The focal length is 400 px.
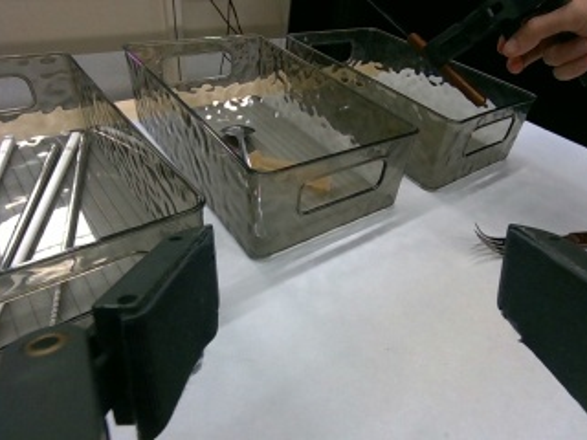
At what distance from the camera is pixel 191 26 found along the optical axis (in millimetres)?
995

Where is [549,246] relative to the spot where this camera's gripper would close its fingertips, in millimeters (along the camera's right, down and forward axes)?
(35, -2, -33)

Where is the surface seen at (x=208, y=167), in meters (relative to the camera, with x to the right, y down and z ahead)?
(-0.064, -0.040, 0.308)

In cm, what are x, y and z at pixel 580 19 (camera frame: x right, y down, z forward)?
(22.0, -15.4, 28.4)

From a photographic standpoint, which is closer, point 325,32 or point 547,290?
point 547,290

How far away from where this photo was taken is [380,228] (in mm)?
334

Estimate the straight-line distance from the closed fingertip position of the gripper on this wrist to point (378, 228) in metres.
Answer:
0.228

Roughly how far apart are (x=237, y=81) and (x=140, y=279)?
0.452 meters

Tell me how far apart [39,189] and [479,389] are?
0.348 m

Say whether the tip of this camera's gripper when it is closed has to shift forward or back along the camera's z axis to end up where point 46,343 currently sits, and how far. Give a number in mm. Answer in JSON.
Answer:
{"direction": "back", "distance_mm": 48}

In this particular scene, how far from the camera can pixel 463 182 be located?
15.80 inches

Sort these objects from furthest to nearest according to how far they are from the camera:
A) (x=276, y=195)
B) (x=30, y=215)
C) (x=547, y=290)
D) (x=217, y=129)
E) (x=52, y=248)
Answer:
(x=217, y=129) → (x=30, y=215) → (x=52, y=248) → (x=276, y=195) → (x=547, y=290)

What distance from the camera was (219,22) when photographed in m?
1.036

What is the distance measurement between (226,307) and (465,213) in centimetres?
23.5

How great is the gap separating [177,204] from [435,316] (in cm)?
18.6

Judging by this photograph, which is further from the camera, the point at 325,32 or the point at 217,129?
the point at 325,32

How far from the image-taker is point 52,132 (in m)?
0.395

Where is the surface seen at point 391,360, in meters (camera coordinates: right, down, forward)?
(0.060, 0.085, 0.237)

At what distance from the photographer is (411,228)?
337mm

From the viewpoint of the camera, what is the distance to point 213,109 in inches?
18.80

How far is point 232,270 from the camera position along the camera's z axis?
0.286m

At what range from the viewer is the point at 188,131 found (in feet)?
1.044

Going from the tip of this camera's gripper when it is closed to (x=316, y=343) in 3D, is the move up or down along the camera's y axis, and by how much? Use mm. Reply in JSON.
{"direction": "down", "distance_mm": 68}

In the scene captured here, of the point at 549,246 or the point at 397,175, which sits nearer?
the point at 549,246

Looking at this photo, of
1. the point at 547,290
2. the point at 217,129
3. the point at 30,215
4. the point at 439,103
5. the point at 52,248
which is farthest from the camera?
the point at 439,103

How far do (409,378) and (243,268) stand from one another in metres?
0.133

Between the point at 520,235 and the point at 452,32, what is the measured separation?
329 mm
